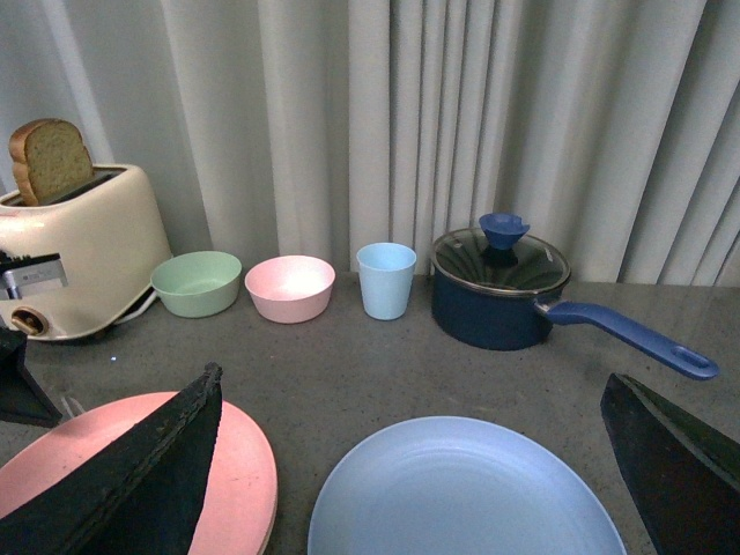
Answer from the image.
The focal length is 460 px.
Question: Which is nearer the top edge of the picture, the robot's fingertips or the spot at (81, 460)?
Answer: the robot's fingertips

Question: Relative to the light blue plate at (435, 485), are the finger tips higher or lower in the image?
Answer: higher

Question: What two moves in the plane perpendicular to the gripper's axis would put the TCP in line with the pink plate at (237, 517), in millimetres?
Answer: left by 109 millimetres, down by 257 millimetres

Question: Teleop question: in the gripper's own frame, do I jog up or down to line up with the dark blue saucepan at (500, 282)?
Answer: down

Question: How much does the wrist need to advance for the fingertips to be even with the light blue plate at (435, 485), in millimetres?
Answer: 171 millimetres

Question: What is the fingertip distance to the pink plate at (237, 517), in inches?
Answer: 12.2 inches

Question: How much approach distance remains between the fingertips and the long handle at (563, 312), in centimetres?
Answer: 32.8 centimetres

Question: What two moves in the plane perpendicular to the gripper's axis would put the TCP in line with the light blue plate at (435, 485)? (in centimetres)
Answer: right by 4.6 centimetres, down by 26.7 centimetres

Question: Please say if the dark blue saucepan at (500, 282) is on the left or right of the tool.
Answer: right

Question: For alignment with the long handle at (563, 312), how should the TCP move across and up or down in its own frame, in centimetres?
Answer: right by 19.4 centimetres, down by 19.9 centimetres

